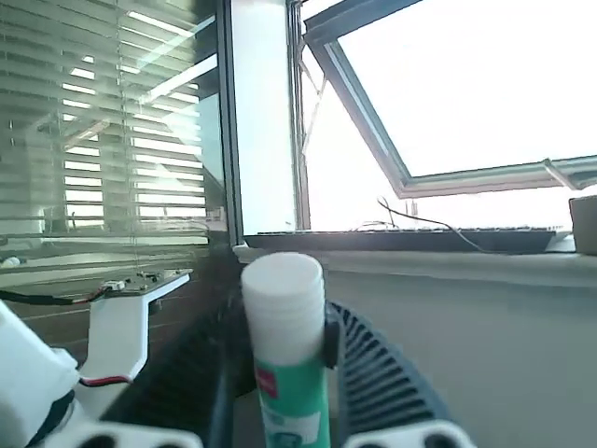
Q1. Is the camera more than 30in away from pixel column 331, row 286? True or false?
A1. false

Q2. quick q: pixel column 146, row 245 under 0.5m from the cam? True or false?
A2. false

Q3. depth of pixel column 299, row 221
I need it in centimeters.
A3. Depth: 86.2cm.

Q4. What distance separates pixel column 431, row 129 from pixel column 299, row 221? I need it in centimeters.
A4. Somewhere around 31.0cm.

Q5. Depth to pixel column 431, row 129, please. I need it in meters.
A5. It's about 0.776m away.

